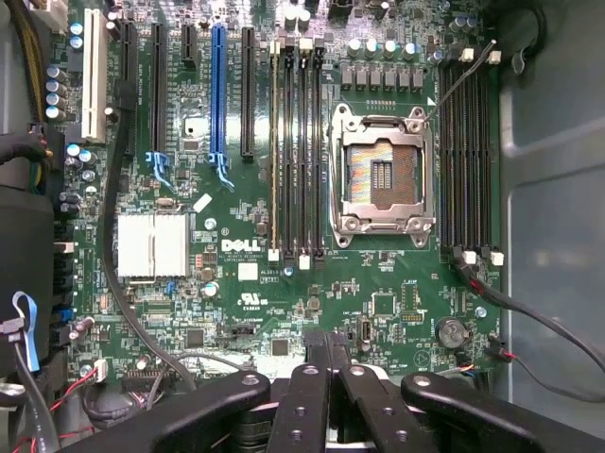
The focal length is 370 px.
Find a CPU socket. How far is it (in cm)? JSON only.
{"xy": [381, 155], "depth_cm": 27.0}
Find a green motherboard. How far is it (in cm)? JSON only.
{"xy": [244, 212], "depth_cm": 26.3}
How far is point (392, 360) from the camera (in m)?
0.27
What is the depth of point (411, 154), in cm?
27.1
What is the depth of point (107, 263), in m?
0.25
